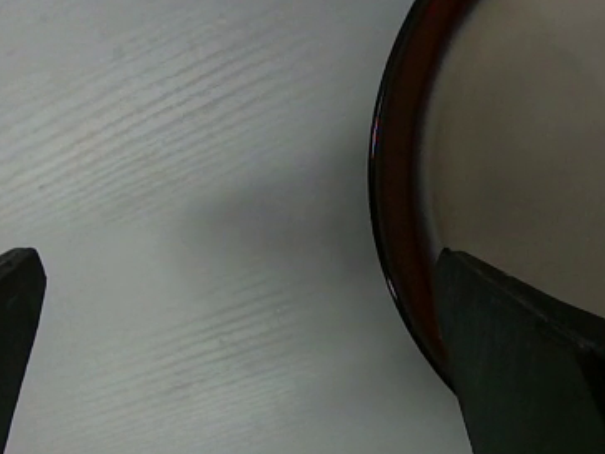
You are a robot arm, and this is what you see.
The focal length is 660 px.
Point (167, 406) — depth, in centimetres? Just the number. 23.6
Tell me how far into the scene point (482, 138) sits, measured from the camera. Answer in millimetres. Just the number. 211
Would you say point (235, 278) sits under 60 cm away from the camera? yep
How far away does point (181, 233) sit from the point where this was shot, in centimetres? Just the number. 22.5
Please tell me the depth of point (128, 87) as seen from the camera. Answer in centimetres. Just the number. 21.7
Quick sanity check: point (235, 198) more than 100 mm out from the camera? yep
